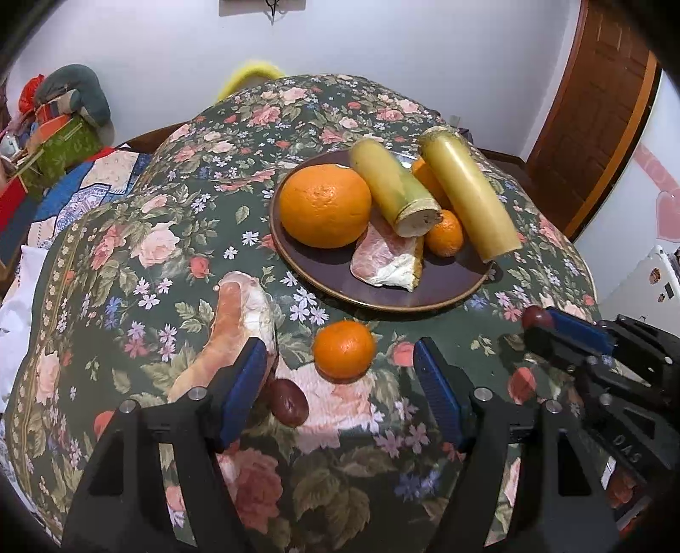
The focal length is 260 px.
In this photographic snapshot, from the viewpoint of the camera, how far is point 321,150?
1.235 ft

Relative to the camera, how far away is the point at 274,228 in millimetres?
186

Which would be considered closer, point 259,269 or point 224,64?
point 259,269

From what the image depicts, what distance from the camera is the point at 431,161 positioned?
0.583 feet

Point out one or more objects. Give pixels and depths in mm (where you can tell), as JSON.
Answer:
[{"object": "pomelo wedge", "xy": [384, 258], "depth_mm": 177}, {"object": "wooden door", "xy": [596, 107]}, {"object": "brown plate", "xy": [382, 296], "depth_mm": 167}, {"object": "cushion", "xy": [86, 91]}, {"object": "small tangerine", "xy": [344, 350], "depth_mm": 125}]

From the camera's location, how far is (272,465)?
0.099m

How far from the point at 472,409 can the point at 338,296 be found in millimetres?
103

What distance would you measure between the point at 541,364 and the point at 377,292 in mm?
138

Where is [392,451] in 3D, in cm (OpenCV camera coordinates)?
(2.6, 9.0, 10.8)

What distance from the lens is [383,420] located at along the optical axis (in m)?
0.120

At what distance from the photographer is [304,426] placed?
11.7 cm

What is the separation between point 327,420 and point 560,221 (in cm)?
207.8

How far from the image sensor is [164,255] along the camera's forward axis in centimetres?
16.9

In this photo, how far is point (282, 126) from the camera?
0.406 metres

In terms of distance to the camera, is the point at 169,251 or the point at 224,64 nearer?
the point at 169,251

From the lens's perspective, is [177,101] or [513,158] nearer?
[177,101]

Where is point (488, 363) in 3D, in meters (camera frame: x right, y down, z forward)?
(0.096, 0.058, 0.143)

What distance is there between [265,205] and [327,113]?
1.084ft
